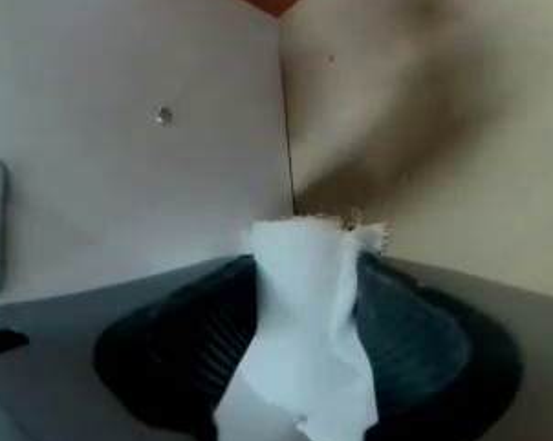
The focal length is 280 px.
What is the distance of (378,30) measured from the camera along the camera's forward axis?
10.0 centimetres

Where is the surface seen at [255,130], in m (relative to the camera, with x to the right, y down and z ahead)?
(-0.011, -0.044, 0.134)

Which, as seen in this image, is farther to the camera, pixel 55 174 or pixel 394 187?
pixel 394 187

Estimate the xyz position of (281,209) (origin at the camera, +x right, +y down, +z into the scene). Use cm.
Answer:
(0.2, -0.5, 14.4)

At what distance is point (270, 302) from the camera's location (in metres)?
0.115

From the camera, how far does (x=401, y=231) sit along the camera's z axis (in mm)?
111

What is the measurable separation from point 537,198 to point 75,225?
151mm

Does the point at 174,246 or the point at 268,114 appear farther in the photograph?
the point at 268,114

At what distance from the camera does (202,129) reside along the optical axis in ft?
0.378

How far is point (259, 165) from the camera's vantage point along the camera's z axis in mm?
135

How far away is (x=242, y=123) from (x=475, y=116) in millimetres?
103

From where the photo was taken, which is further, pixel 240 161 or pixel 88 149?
pixel 240 161

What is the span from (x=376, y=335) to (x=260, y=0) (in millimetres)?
179

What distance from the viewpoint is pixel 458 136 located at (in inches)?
3.36

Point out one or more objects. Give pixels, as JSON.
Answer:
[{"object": "white scrap", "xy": [304, 321]}]

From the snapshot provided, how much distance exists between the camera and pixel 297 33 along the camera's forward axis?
0.136 metres

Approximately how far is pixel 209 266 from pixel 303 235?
3.6cm

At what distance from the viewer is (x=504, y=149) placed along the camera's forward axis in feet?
0.244
